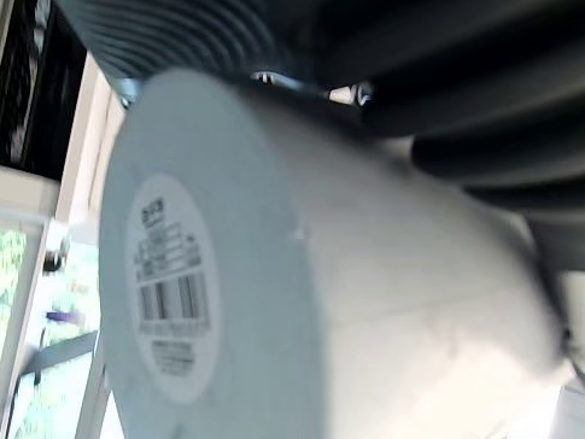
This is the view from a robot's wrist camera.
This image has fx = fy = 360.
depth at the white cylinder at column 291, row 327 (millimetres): 51
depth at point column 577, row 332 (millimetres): 69
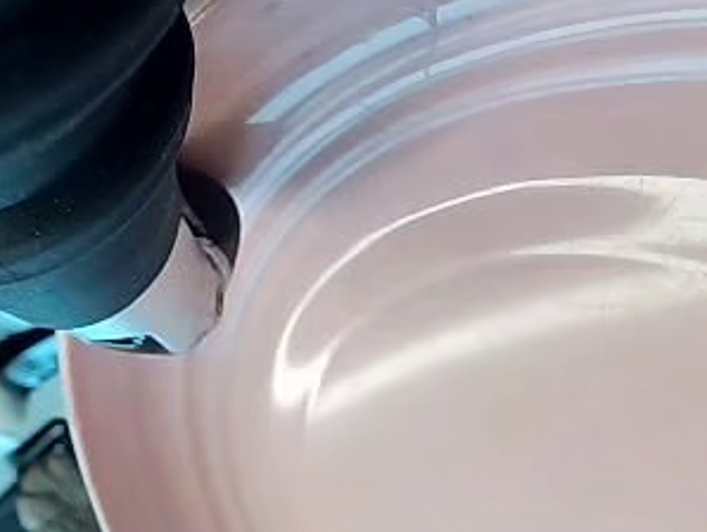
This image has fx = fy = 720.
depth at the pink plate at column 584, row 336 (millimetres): 133
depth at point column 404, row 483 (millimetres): 162
